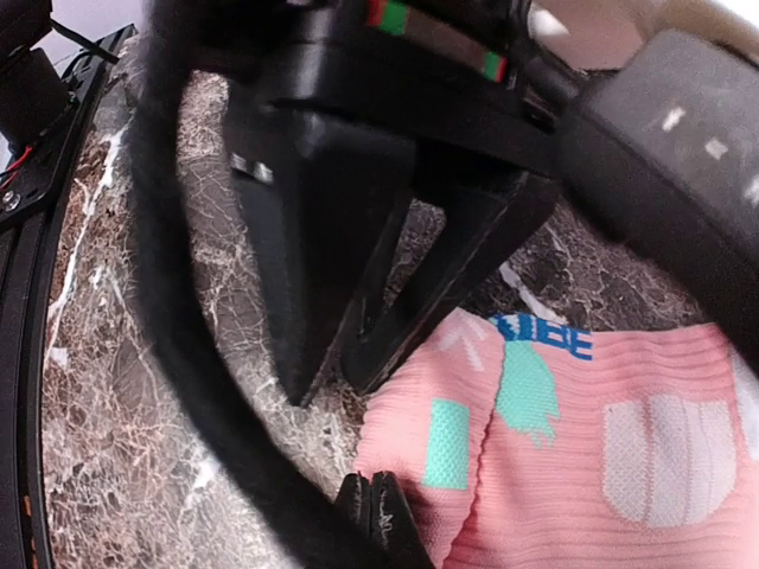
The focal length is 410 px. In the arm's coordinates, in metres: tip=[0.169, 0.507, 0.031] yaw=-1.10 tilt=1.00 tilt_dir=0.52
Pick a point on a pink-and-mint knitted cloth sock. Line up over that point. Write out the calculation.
Pink-and-mint knitted cloth sock: pixel (543, 443)
Spot straight below the gripper: (375, 494)
Offset right in the image ≈ 0.049 m
Offset up in the image ≈ 0.010 m
Image right, in the arm's axes = (cos(yaw), sin(yaw)) = (cos(-1.10), sin(-1.10)) = (0.454, -0.891)
Image up, in the arm's axes = (-sin(yaw), cos(yaw)) = (0.891, 0.454)
Move = offset right × image right + offset up × image up = 0.049 × (0.454, -0.891) + 0.010 × (0.891, 0.454) = (0.031, -0.039) m
New position = tip + move = (0.169, 0.507) + (0.031, -0.039) = (0.200, 0.468) m
Distance to move = √(0.031² + (-0.039)²) = 0.050 m
Already lined up (within 0.02 m)? 0.050 ≥ 0.02, so no
